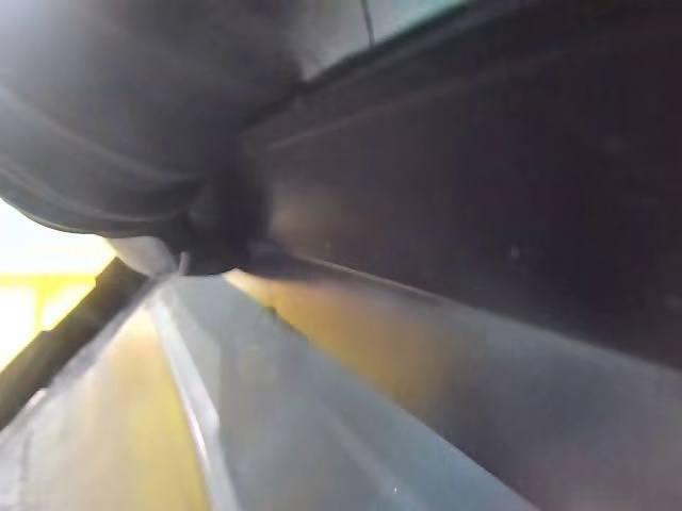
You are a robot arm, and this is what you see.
distance the surface at [487, 345] and the surface at [626, 161] -> about 5.2 centimetres
If you measured straight from the surface at [545, 380] to the surface at [591, 320] with a ruler, what would you get? -> about 1.9 centimetres
Judging from the image, how far is the surface at [537, 451] from the surface at [114, 204]? -> about 12.7 centimetres
Please report the distance between the lens and the surface at [487, 345]. -> about 8.9 centimetres
